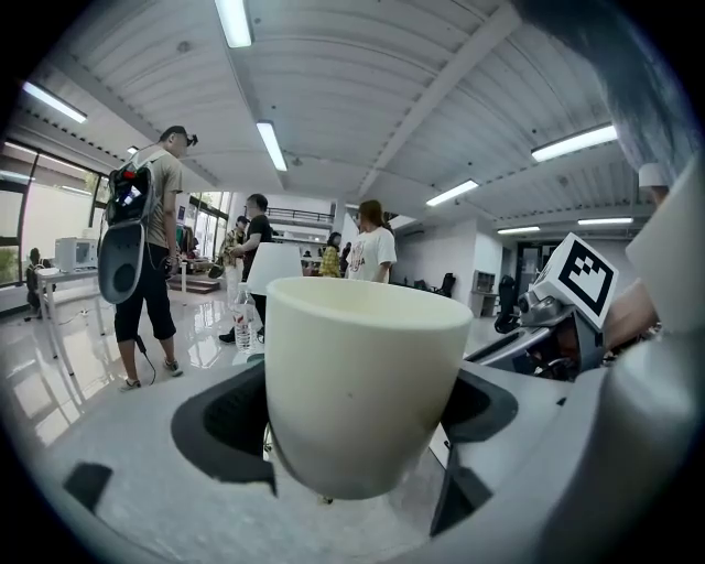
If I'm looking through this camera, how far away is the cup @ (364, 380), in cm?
4.3 cm.
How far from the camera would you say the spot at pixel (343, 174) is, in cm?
310.6 cm.
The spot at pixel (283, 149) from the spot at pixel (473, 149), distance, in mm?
3039 mm.
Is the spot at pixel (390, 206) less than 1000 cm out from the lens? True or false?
True.
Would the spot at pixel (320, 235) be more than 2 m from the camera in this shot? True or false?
True.
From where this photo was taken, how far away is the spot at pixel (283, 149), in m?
2.349 m.
